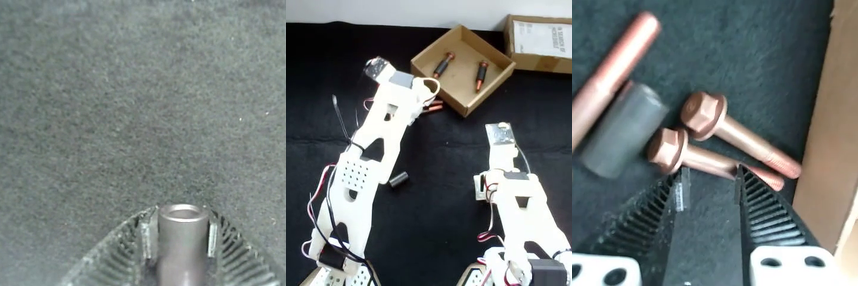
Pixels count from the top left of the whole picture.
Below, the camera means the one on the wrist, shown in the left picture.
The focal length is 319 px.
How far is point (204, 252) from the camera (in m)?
0.12
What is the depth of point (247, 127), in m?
0.14
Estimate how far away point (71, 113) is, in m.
0.13
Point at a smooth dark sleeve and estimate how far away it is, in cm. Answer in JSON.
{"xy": [181, 281], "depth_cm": 12.1}
